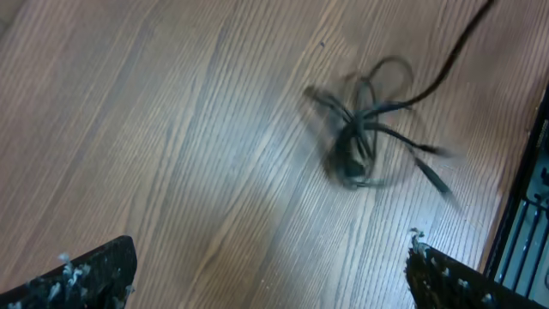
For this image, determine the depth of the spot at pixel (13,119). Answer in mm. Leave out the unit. 368
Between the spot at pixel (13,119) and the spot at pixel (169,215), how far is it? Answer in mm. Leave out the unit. 244
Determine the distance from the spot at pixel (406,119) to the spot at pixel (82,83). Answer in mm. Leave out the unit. 462
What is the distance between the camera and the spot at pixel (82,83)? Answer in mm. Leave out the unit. 380
